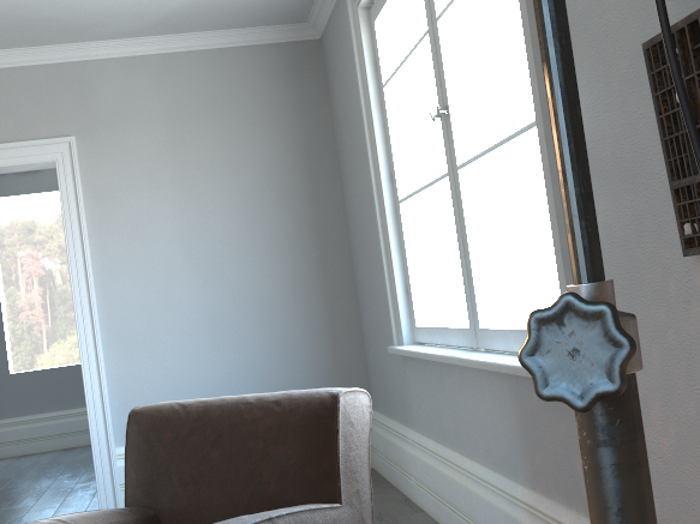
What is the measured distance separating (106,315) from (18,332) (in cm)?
656

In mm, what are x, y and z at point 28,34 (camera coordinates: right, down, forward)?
(-1791, -1271, 5985)

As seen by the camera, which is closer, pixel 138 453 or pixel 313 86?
pixel 138 453

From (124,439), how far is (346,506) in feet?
12.2

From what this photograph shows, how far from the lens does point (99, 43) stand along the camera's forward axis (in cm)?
632

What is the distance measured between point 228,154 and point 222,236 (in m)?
0.50

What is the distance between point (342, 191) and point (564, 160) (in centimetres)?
599

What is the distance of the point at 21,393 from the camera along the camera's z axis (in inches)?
398

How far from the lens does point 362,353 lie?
6.51 m

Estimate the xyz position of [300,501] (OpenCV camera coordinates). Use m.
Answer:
(-0.13, 0.64, 2.87)

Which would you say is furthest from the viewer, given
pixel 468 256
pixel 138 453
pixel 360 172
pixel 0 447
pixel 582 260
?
pixel 0 447

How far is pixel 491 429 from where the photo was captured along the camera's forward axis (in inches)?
148

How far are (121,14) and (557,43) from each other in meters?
5.64

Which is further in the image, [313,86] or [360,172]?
[313,86]

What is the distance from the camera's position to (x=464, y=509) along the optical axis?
4162mm

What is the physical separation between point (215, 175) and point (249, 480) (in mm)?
3697

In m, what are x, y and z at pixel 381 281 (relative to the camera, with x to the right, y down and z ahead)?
(0.16, 0.10, 5.58)

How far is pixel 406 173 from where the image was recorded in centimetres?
515

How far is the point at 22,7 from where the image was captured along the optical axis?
217 inches

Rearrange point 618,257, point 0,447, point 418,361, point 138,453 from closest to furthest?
point 618,257, point 138,453, point 418,361, point 0,447

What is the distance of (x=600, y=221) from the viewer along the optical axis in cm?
252

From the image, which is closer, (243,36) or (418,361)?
(418,361)

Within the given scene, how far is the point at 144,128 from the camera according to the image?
639cm
